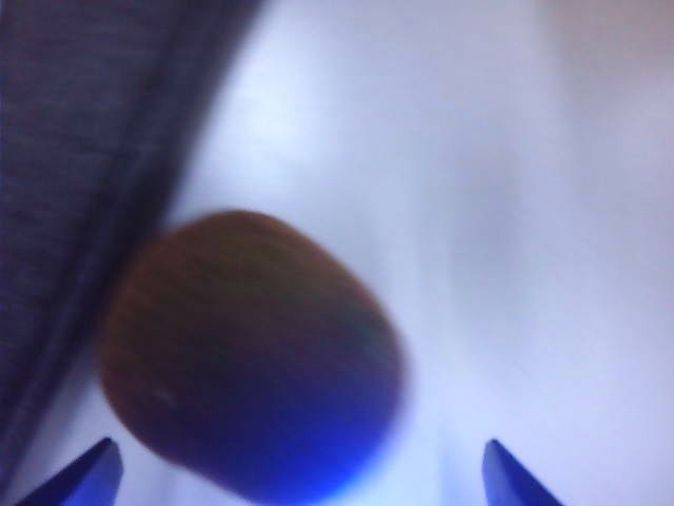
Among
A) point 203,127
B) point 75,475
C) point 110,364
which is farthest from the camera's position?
point 203,127

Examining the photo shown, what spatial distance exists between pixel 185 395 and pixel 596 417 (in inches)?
4.90

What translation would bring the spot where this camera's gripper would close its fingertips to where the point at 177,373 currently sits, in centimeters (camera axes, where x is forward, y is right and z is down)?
(0.6, -2.6, -1.3)

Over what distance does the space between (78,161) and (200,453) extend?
0.240ft

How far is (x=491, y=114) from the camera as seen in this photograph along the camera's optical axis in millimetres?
146

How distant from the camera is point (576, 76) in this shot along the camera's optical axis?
14.9 centimetres

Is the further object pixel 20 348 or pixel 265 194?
pixel 265 194

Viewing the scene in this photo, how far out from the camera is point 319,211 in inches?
5.58

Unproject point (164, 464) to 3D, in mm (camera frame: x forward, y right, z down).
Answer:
(139, -52, 61)

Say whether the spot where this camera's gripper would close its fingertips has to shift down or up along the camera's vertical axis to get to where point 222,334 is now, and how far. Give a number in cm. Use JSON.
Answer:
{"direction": "up", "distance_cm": 2.1}

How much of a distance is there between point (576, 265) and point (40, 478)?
17.0 cm

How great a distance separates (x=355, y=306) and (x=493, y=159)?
6.8 cm

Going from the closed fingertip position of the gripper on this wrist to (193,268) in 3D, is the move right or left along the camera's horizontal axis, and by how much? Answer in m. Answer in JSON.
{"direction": "left", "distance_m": 0.023}

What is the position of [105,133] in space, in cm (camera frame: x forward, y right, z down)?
(11.5, -5.7, -2.9)

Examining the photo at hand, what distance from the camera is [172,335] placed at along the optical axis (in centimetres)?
10.1

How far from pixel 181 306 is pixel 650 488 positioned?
15.5 centimetres

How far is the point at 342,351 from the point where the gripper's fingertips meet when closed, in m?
0.022

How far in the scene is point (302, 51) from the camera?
0.141 meters

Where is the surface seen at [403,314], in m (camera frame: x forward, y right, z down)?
(0.145, 0.018, 0.018)

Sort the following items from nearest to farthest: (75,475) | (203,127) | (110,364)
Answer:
(75,475) → (110,364) → (203,127)

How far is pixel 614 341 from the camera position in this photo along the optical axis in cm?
15.1

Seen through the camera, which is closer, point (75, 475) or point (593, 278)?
point (75, 475)

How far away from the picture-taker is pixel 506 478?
82mm

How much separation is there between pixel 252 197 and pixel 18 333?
0.220ft

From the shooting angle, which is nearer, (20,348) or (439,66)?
(20,348)

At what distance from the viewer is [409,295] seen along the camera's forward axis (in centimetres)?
14.5

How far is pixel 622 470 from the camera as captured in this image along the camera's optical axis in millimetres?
151
